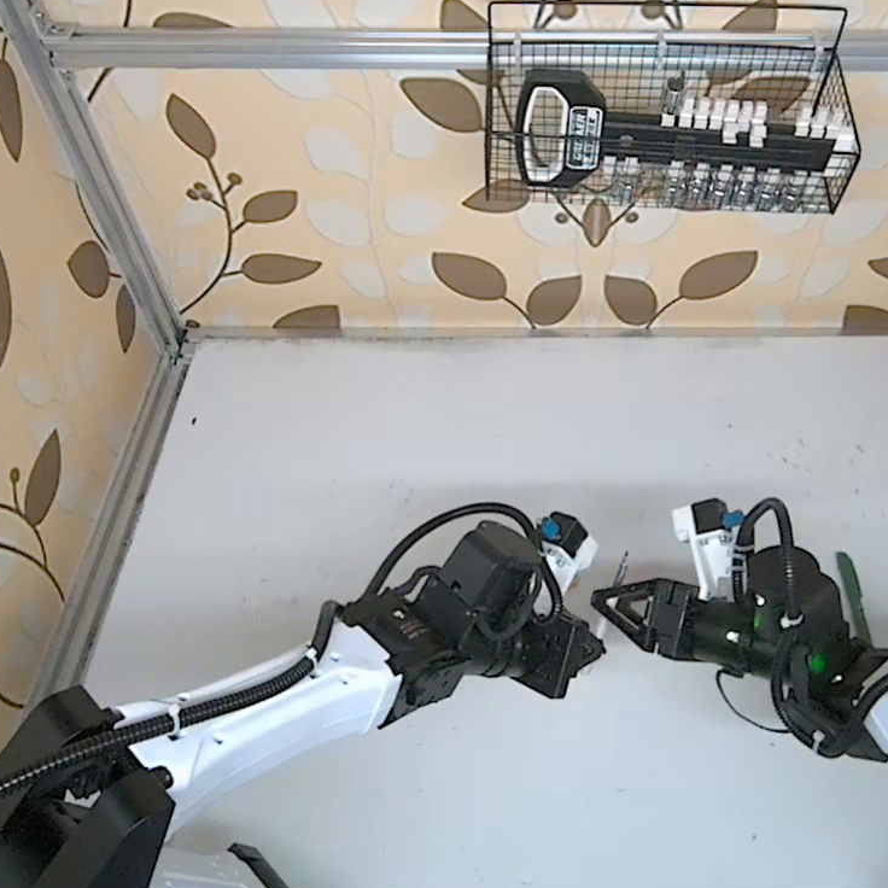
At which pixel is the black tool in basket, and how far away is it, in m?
(566, 136), 0.853 m
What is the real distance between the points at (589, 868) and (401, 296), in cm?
74.3
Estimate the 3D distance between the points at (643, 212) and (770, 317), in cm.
25.3
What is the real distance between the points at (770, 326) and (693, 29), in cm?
45.4
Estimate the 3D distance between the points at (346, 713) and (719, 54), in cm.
73.5
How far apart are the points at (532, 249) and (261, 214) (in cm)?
34.5
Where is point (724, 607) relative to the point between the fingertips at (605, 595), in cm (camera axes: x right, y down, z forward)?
9.9, -0.4, -7.4
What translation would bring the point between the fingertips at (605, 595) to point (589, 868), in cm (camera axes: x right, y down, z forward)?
-1.8, 23.6, -5.1
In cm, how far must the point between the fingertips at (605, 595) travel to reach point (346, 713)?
34.7
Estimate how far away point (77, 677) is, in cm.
94.1
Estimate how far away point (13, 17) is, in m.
0.89
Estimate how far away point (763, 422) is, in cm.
112.9
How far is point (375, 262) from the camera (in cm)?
117.3
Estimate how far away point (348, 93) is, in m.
0.99
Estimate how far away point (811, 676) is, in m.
0.70
